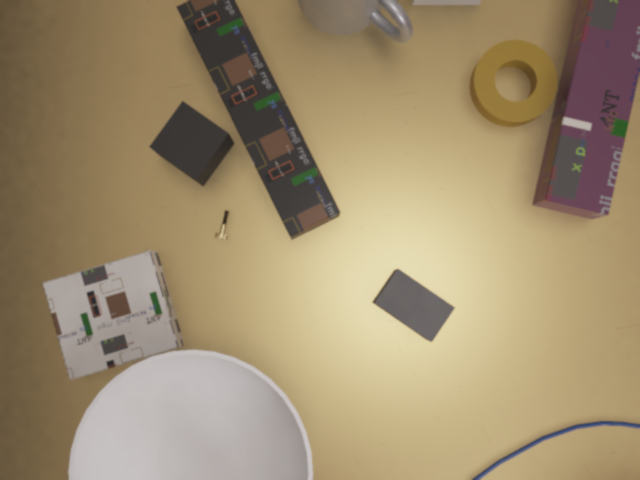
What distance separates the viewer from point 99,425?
600 millimetres

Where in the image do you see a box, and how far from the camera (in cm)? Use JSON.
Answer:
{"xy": [113, 314], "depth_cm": 61.2}

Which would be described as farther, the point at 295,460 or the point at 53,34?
the point at 53,34

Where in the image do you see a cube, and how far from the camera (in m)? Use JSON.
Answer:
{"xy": [192, 143], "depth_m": 0.608}

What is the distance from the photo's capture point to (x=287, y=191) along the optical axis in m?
0.61

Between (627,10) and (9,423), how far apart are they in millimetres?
558

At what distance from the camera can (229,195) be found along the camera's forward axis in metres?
0.65

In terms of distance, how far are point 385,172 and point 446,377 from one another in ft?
0.54

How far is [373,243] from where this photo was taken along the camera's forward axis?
64.6 cm

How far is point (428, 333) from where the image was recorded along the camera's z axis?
23.90 inches

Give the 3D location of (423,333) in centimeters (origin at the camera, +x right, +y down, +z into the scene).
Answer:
(7.5, 6.8, 60.7)

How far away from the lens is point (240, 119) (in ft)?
2.01

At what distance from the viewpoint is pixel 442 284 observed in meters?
0.64

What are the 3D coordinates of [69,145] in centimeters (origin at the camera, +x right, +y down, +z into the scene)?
(-19.5, -7.3, 65.0)

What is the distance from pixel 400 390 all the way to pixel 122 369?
8.39 inches

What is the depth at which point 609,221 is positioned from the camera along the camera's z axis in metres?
0.65

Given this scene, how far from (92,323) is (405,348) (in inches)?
9.25

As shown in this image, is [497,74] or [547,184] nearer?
[547,184]
